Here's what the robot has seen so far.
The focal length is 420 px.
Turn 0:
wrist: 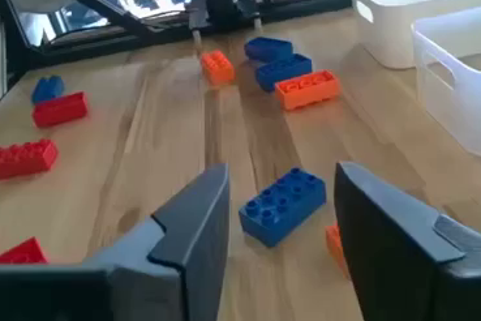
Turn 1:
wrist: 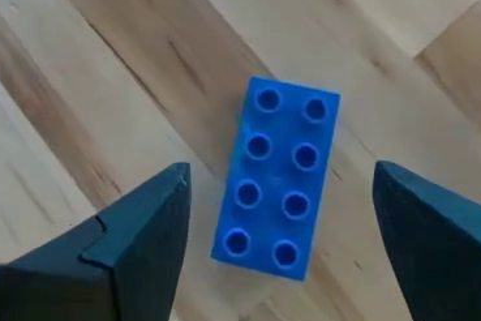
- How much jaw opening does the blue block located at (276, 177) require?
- Approx. 3.3 cm
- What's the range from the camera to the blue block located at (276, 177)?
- Approx. 14.2 cm
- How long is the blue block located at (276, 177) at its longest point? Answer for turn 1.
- Approx. 6.3 cm
